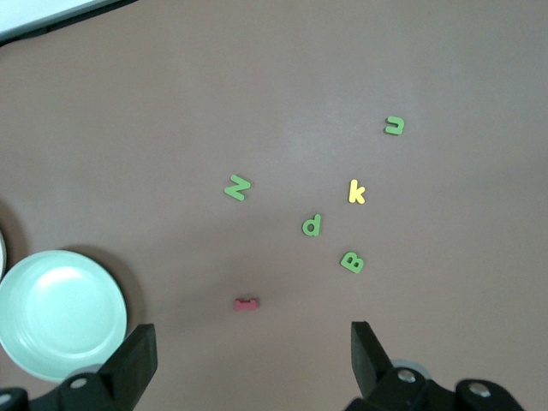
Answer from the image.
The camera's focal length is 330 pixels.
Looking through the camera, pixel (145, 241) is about 0.498m away.
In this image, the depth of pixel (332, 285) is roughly 0.497m.
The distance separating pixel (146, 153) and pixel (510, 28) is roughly 0.547m.
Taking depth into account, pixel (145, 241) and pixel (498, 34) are 0.589m apart.
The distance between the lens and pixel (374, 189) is 0.484m.
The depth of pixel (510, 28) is 0.460m.
